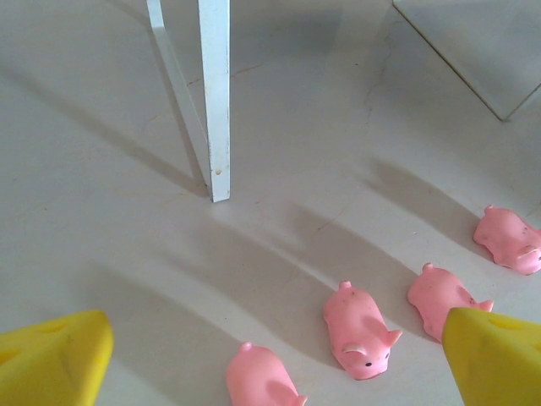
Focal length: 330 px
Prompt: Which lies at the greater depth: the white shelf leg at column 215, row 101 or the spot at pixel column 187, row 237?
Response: spot at pixel column 187, row 237

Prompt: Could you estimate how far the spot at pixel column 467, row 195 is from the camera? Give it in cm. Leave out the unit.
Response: 25.6

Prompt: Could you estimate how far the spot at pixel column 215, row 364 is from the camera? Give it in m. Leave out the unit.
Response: 0.174

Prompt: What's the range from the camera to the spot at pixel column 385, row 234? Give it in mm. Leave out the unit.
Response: 229

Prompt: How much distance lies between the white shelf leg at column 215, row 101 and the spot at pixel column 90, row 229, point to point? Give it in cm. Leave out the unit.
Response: 11.8

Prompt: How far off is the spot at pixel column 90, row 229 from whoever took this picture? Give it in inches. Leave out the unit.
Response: 8.0

